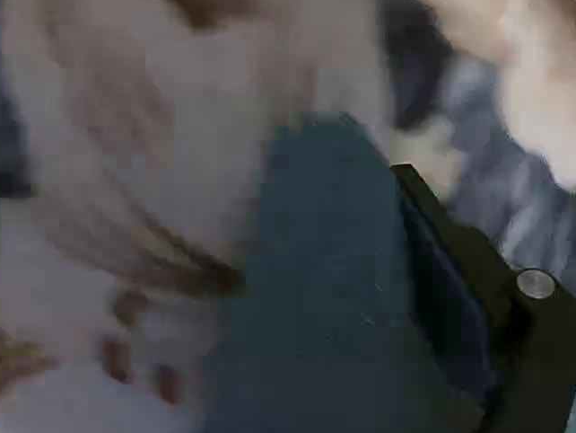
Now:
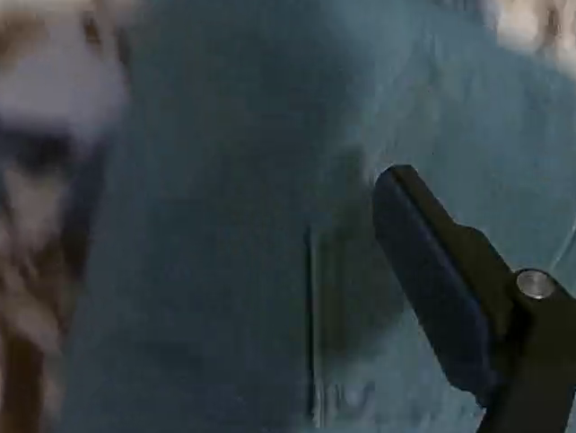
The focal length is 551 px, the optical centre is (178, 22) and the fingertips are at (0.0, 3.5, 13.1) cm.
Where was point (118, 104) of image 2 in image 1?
out of view
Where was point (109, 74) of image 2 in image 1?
[142, 408]
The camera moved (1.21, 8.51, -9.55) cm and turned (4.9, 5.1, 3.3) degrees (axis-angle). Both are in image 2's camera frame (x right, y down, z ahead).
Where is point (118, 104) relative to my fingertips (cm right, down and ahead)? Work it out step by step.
Same point in image 1: out of view, so can't triangulate
Estimated depth: about 19.0 cm
Right of the camera = (x - centre x) * depth / focal length = (118 - 178) * 19.0 / 551 = -2.1 cm
Down from the camera = (y - centre y) * depth / focal length = (104 - 22) * 19.0 / 551 = 2.8 cm
From the fingertips = (right, down, depth) - fingertips = (-2.1, 2.8, 19.0) - (0.0, 3.5, 13.1) = (-2.1, -0.7, 5.9) cm
Between the fingers? no
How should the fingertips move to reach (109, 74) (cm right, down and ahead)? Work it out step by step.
Same point in image 1: (142, 408)
Lens distortion: too large to triangulate
Estimated depth: about 19.2 cm
Right of the camera = (x - centre x) * depth / focal length = (109 - 178) * 19.2 / 551 = -2.4 cm
Down from the camera = (y - centre y) * depth / focal length = (74 - 22) * 19.2 / 551 = 1.8 cm
From the fingertips = (right, down, depth) - fingertips = (-2.4, 1.8, 19.2) - (0.0, 3.5, 13.1) = (-2.4, -1.7, 6.1) cm
Between the fingers? no
